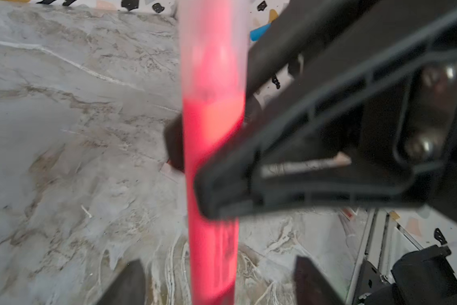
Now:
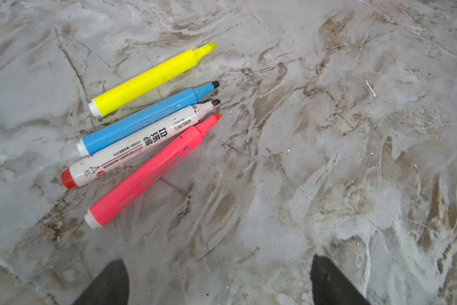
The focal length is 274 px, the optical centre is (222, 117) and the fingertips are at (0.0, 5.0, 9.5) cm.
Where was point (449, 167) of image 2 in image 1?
[158, 253]
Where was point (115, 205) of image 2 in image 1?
out of view
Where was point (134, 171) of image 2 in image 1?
out of view
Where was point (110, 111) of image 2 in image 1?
out of view
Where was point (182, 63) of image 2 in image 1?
out of view
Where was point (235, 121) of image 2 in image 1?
out of view
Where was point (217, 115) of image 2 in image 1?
out of view
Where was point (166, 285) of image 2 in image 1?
out of view
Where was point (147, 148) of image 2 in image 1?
out of view
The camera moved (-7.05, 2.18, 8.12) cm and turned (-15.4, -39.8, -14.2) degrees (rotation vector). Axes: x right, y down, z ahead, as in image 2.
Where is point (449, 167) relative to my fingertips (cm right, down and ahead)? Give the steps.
Match in image 1: (158, 253)
Lens distortion: small
Corrected for the turn = (158, 253) rotated by (15.4, 39.8, 14.2) degrees = (332, 178)
Shift in x = 332 - 449 = -117 px
Pixels from centre = 332 - 222 = 110 px
Depth = (focal length · move right - pixels from centre · move ahead) / shift = (274 · (-7.05) - 110 · 8.12) / (-117) = (-1931.7 - 893.2) / (-117) = -2824.9 / (-117) = 24.1 cm
Right of the camera ≈ 20.1 cm
Down from the camera ≈ 4.1 cm
Offset = (right, down, depth) - fingertips = (20.1, 4.1, 24.1) - (0.0, 5.0, 9.5) = (20.1, -0.9, 14.6) cm
Between the fingers? no
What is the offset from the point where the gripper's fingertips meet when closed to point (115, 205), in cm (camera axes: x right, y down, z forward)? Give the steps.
Match in image 1: out of view, so can't triangulate
Estimated depth ≈ 19.0 cm
Right of the camera ≈ -7.4 cm
Down from the camera ≈ 5.7 cm
Offset = (right, down, depth) - fingertips = (-7.4, 5.7, 19.0) - (0.0, 5.0, 9.5) = (-7.4, 0.7, 9.5) cm
Between the fingers? no
